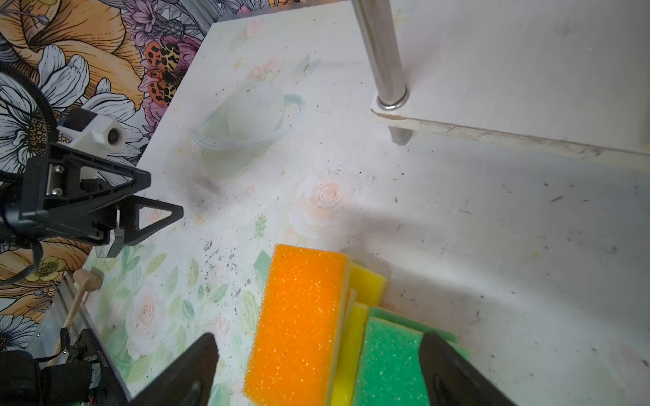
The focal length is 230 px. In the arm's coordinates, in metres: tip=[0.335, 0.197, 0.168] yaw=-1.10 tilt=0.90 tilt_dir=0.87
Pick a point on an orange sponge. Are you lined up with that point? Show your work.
Orange sponge: pixel (292, 361)
Spot straight below the gripper: (375, 323)
Gap right in the picture: about -0.060 m
Gap up in the picture: about -0.025 m
Picture right, in the arm's axes = (cos(yaw), sin(yaw)) = (cos(-1.10), sin(-1.10)) = (0.454, -0.891)
Picture up, in the arm's axes = (-sin(yaw), cos(yaw)) = (0.891, 0.454)
Move = gap right * picture right + gap up * picture up = -0.060 * (0.454, -0.891) + (-0.025) * (0.891, 0.454) = (-0.050, 0.042) m
Goal = tip + move = (0.335, 0.197) + (-0.050, 0.042) = (0.285, 0.239) m
Length of the move = sqrt((-0.050)^2 + 0.042^2) = 0.065 m
Lined up (within 0.02 m)? 0.065 >= 0.02, so no
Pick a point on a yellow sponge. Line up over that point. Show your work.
Yellow sponge: pixel (369, 282)
Spot straight below the gripper: (375, 323)
Gap right in the picture: about -0.013 m
Gap up in the picture: about 0.031 m
Picture right, in the arm's axes = (cos(yaw), sin(yaw)) = (cos(-1.10), sin(-1.10)) = (0.454, -0.891)
Picture up, in the arm's axes = (-sin(yaw), cos(yaw)) = (0.891, 0.454)
Move = gap right * picture right + gap up * picture up = -0.013 * (0.454, -0.891) + 0.031 * (0.891, 0.454) = (0.022, 0.026) m
Goal = tip + move = (0.335, 0.197) + (0.022, 0.026) = (0.357, 0.223) m
Length of the move = sqrt(0.022^2 + 0.026^2) = 0.034 m
Lined up to begin with (within 0.02 m)? 0.034 >= 0.02, so no
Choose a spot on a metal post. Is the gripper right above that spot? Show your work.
Metal post: pixel (380, 37)
Spot straight below the gripper: (375, 323)
Gap right in the picture: about 0.034 m
Gap up in the picture: about 0.182 m
Picture right, in the arm's axes = (cos(yaw), sin(yaw)) = (cos(-1.10), sin(-1.10)) = (0.454, -0.891)
Picture up, in the arm's axes = (-sin(yaw), cos(yaw)) = (0.891, 0.454)
Move = gap right * picture right + gap up * picture up = 0.034 * (0.454, -0.891) + 0.182 * (0.891, 0.454) = (0.178, 0.052) m
Goal = tip + move = (0.335, 0.197) + (0.178, 0.052) = (0.513, 0.249) m
Length of the move = sqrt(0.178^2 + 0.052^2) = 0.185 m
Lined up (within 0.02 m)? 0.185 >= 0.02, so no
